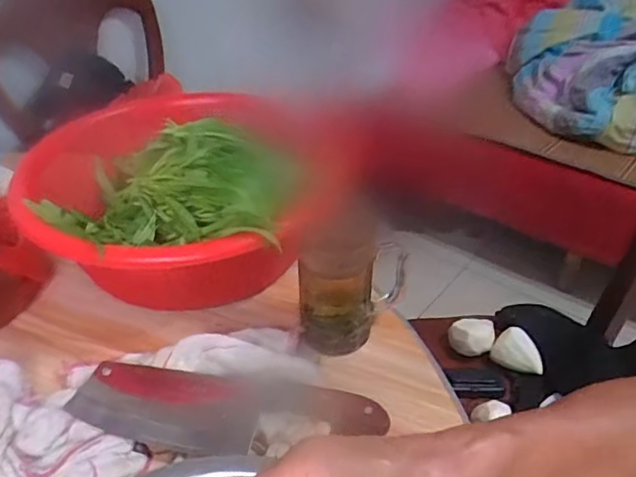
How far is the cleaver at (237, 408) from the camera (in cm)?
50.2
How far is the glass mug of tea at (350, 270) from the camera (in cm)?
55.3
